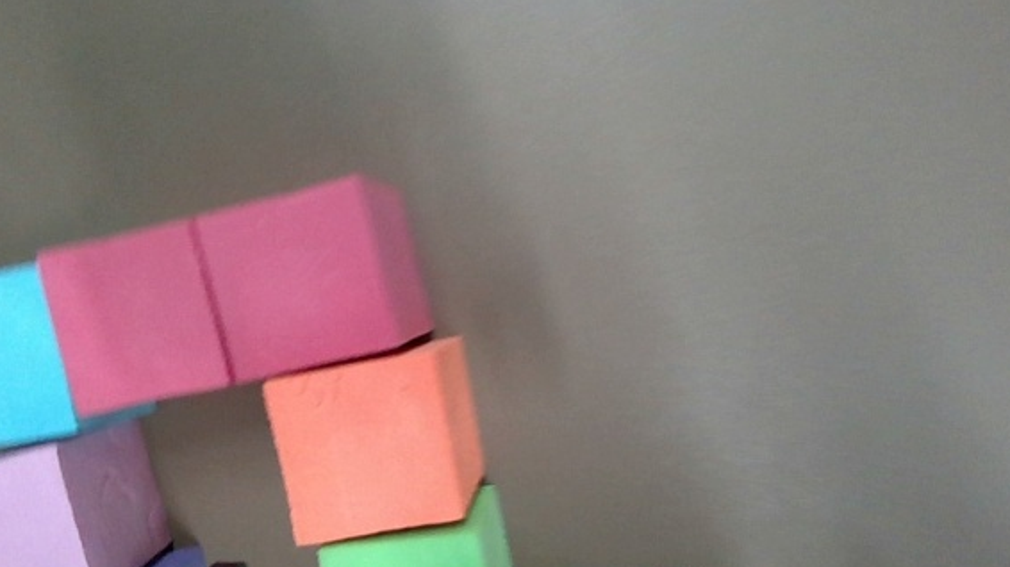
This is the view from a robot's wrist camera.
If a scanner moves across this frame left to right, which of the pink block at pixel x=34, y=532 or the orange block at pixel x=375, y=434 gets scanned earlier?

the pink block

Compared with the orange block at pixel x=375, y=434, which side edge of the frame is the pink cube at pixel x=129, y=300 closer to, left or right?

left

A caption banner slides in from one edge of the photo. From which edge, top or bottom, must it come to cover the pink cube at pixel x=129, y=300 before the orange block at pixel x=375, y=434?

top

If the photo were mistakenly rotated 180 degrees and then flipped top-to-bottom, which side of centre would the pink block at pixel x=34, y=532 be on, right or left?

right

